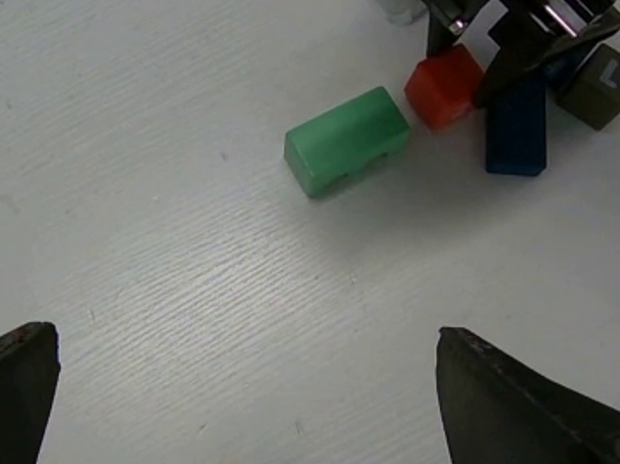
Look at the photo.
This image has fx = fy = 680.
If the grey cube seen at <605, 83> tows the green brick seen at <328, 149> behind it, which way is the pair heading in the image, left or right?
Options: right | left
right
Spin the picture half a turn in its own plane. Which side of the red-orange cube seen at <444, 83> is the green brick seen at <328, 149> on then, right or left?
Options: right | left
right
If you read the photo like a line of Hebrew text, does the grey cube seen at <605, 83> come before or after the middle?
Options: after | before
before
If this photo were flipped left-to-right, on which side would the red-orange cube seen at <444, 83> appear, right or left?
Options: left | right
left
